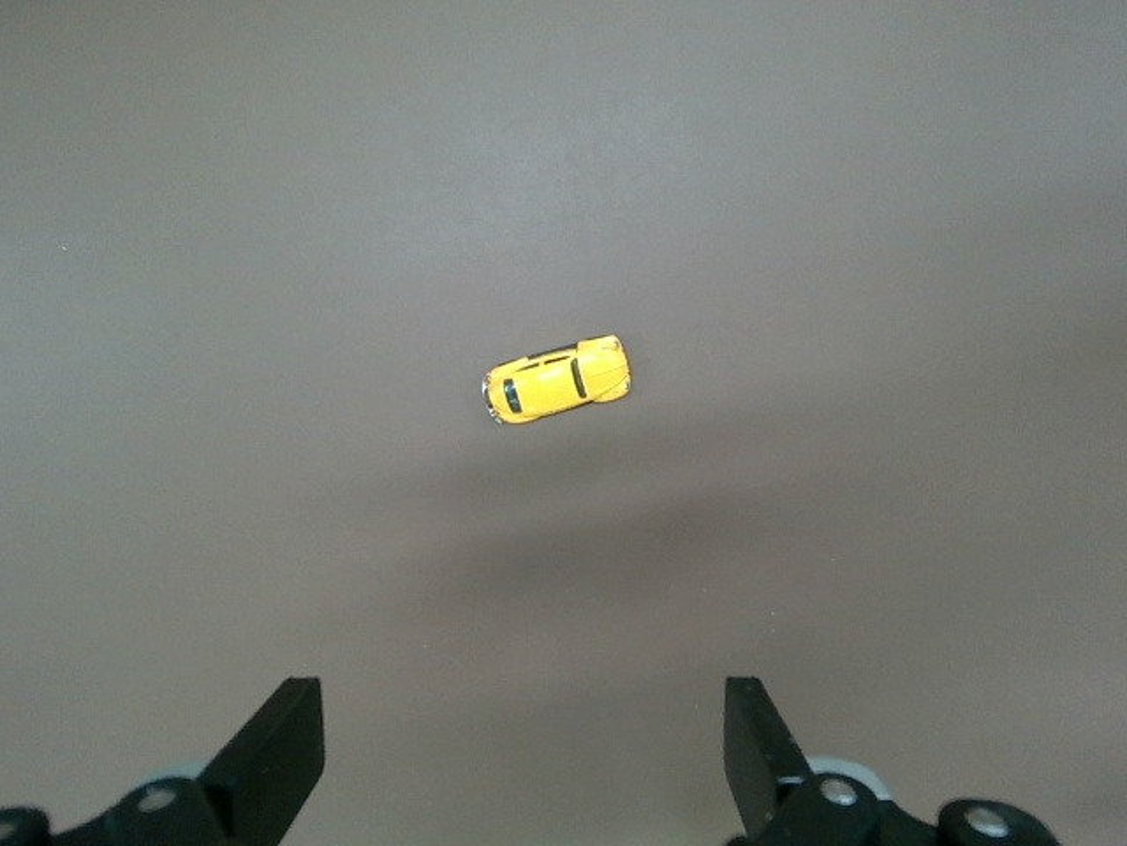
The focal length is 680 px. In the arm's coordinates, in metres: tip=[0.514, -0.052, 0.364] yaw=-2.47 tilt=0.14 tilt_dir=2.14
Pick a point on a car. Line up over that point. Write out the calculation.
Car: at (559, 378)
Going straight down, the gripper lands at: (561, 408)
Offset right in the image ≈ -0.001 m
Offset up in the image ≈ 0.023 m
Image right, in the arm's axes = (cos(yaw), sin(yaw)) = (cos(-2.47), sin(-2.47)) = (-0.783, -0.622)
Image up, in the arm's axes = (-sin(yaw), cos(yaw)) = (0.622, -0.783)
Move = offset right × image right + offset up × image up = -0.001 × (-0.783, -0.622) + 0.023 × (0.622, -0.783) = (0.015, -0.017) m
Target = tip + move = (0.514, -0.052) + (0.015, -0.017) = (0.529, -0.069) m
Distance to move = √(0.015² + (-0.017)²) = 0.023 m
Lined up before moving (within 0.02 m)? 0.023 ≥ 0.02, so no
